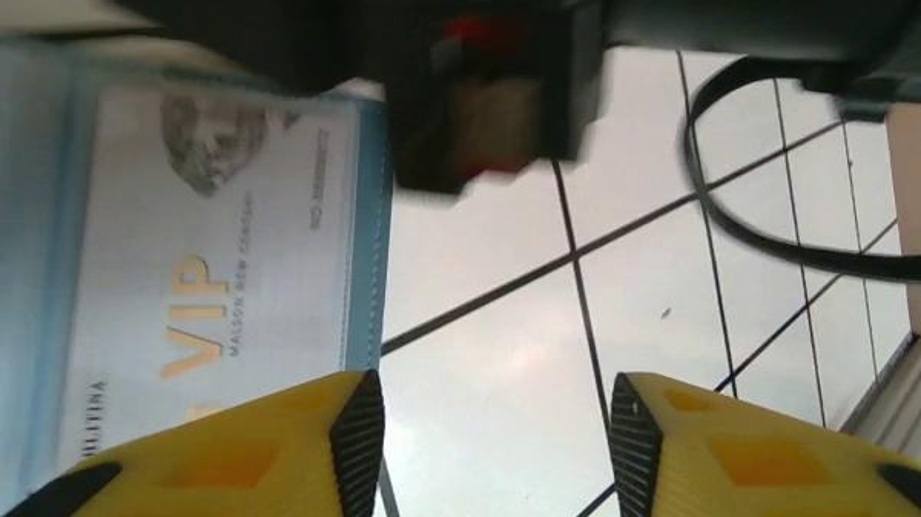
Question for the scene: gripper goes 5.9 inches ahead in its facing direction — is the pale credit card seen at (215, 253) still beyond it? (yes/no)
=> No.
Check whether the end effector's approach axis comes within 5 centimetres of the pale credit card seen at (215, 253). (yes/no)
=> No.
